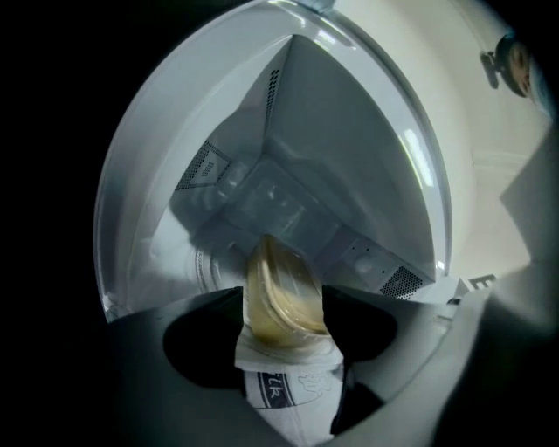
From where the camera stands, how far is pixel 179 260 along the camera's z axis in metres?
0.112

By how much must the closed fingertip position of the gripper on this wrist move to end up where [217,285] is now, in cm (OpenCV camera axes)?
(-7.5, 1.2, 1.2)

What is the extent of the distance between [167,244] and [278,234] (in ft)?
0.813

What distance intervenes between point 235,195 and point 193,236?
0.153 m

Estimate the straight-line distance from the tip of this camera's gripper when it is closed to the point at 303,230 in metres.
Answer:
0.237

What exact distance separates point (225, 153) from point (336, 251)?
1.018ft

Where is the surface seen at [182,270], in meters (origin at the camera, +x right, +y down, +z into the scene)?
(-0.097, 0.046, 0.107)

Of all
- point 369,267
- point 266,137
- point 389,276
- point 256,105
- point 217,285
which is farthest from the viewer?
point 369,267

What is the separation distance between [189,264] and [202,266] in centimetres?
1.4

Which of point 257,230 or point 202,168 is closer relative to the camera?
point 202,168

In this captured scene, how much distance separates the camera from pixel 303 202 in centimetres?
32.0

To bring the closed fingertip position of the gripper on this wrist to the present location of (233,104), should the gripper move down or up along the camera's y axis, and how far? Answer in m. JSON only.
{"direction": "up", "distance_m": 0.105}

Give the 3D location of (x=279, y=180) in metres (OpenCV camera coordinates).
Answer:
(-0.002, -0.100, 0.297)

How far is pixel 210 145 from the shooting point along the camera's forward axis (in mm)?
105

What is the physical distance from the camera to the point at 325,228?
347mm

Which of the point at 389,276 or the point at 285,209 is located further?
the point at 285,209

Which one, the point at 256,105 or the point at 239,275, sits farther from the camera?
the point at 239,275

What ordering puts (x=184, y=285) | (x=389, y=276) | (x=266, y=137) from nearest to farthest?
(x=184, y=285) < (x=266, y=137) < (x=389, y=276)

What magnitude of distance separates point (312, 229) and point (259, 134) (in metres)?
0.264

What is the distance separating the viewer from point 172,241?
0.366ft

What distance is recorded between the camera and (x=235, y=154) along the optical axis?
0.183 meters

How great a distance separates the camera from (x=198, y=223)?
0.170m

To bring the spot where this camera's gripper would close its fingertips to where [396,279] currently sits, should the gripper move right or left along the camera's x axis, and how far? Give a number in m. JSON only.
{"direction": "right", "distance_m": 0.176}

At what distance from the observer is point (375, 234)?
0.209m

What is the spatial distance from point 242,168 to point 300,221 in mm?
184

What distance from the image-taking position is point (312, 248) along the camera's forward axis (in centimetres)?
35.5

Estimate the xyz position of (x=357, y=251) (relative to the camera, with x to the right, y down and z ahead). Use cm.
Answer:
(16.6, 6.1, 26.0)
